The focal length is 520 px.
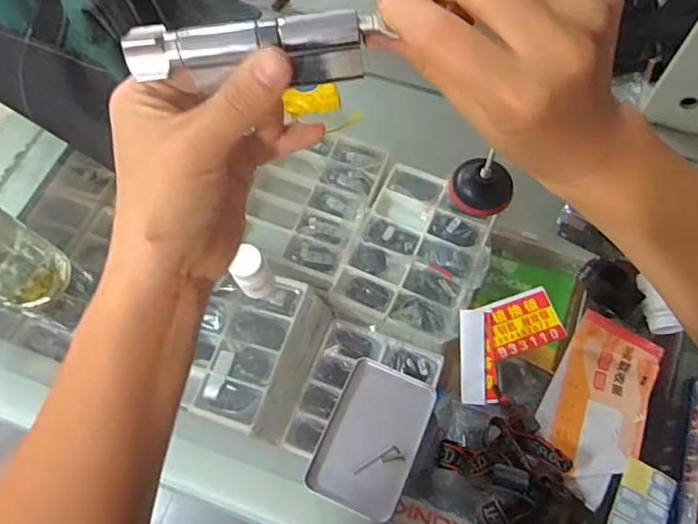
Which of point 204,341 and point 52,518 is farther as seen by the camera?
point 204,341

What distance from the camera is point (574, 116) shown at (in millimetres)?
199

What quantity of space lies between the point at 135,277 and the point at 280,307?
1.532 ft

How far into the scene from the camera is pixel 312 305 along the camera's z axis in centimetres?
69.1

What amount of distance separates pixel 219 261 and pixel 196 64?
0.086 metres

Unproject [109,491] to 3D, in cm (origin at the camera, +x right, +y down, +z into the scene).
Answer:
(-11.2, 10.8, 25.2)

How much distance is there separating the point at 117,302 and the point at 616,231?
229mm

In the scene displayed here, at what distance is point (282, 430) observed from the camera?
70.4cm

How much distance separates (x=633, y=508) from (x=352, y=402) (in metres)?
0.279

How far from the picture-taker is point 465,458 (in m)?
0.486

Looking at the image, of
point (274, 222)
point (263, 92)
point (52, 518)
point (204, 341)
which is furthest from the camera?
point (274, 222)

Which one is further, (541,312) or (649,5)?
(649,5)

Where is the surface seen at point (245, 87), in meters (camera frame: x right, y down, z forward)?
(-0.040, -0.068, 0.204)

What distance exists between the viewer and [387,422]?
506 mm

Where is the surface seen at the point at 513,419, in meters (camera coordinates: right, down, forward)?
(0.161, 0.154, 0.494)

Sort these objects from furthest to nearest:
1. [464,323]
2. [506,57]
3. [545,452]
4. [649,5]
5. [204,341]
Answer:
1. [649,5]
2. [204,341]
3. [464,323]
4. [545,452]
5. [506,57]

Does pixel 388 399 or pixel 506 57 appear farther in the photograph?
pixel 388 399

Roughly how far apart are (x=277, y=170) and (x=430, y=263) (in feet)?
0.920

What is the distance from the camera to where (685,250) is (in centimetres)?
23.0

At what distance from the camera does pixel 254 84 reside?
204mm

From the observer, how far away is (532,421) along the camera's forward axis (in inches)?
19.37

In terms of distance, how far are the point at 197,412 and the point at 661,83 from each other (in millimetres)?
1667

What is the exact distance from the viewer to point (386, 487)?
18.93 inches
